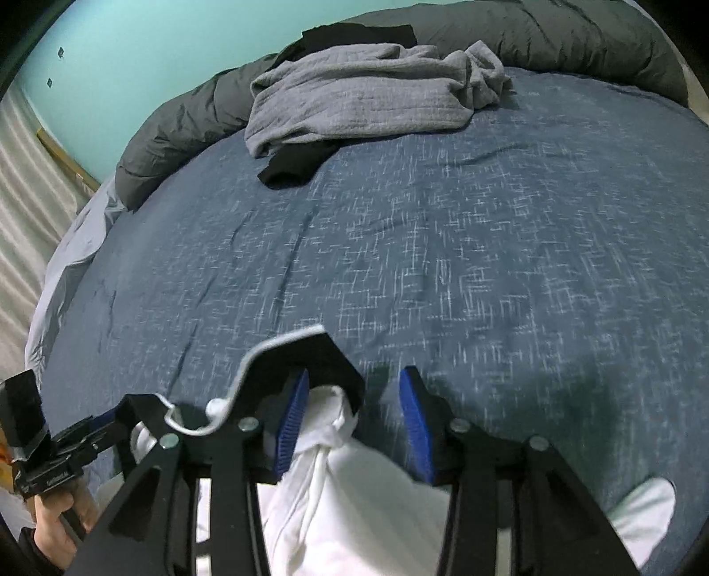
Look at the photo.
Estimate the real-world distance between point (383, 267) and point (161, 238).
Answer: Roughly 43.9 cm.
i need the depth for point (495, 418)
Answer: The camera is 11.8 cm from point (495, 418).
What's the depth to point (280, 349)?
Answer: 11.5 cm or so.
